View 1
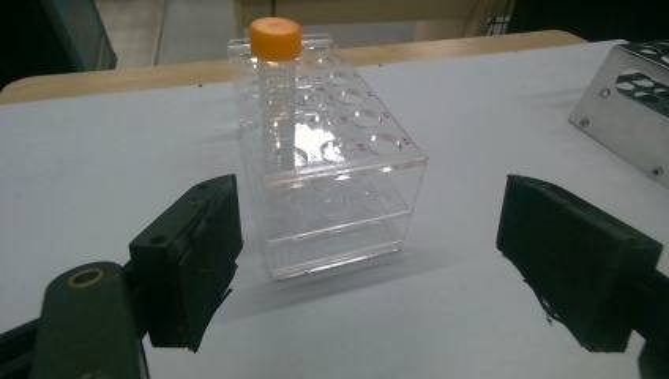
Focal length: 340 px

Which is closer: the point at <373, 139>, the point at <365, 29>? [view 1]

the point at <373, 139>

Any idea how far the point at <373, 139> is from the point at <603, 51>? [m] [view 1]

0.490 meters

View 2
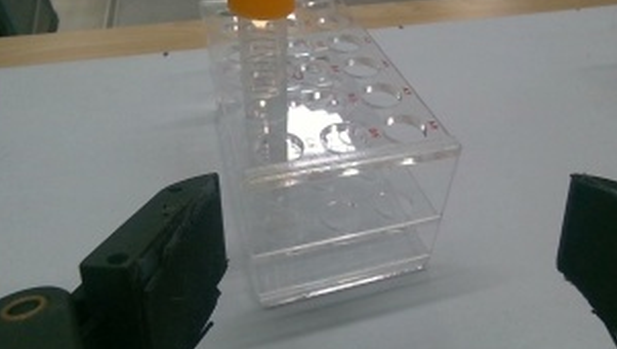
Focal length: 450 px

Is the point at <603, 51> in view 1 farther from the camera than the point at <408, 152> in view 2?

yes

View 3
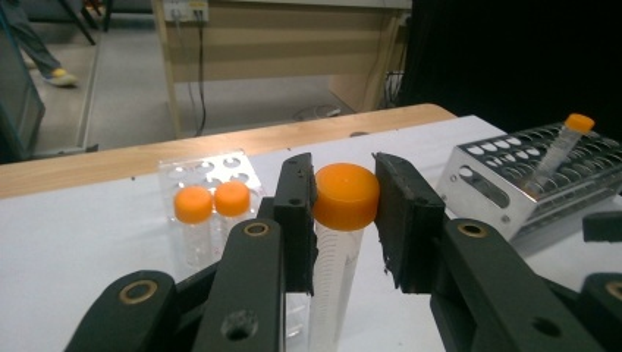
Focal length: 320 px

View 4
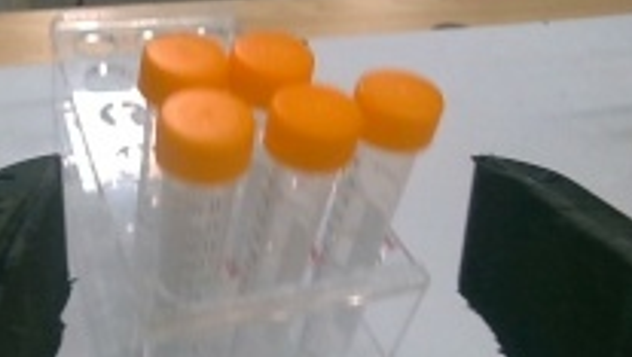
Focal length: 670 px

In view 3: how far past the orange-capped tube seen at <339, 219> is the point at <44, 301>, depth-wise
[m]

0.147 meters

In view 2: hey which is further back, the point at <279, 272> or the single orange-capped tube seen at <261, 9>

the point at <279, 272>

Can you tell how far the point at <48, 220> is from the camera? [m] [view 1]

0.213 meters

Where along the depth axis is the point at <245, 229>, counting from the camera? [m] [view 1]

0.217 meters

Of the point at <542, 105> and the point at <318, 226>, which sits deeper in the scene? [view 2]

the point at <542, 105>

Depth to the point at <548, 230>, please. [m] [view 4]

0.092 meters

